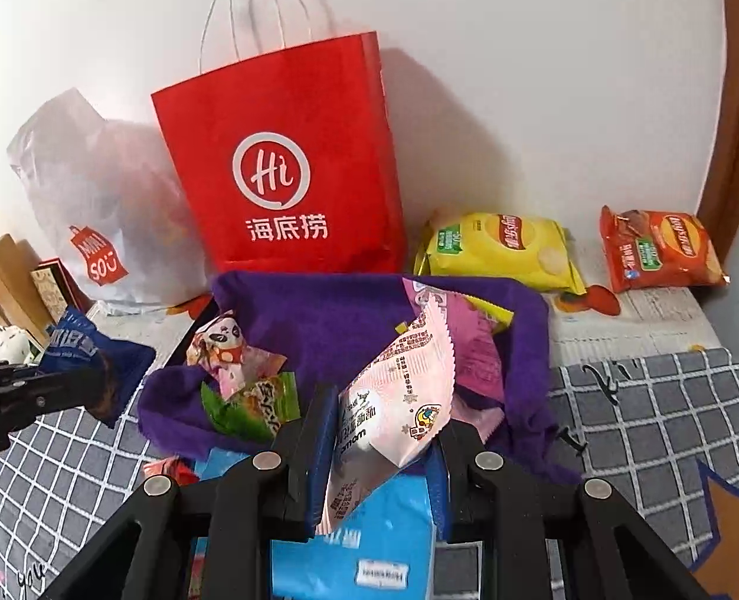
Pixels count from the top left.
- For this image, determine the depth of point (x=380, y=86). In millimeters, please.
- Approx. 304 mm.
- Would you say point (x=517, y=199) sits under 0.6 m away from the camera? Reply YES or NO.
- YES.
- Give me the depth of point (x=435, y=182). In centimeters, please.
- Approx. 43.1 cm.
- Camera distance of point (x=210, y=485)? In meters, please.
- Approx. 0.075 m.
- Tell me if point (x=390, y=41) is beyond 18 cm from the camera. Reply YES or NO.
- YES.
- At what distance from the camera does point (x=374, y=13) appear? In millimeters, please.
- Approx. 300 mm.
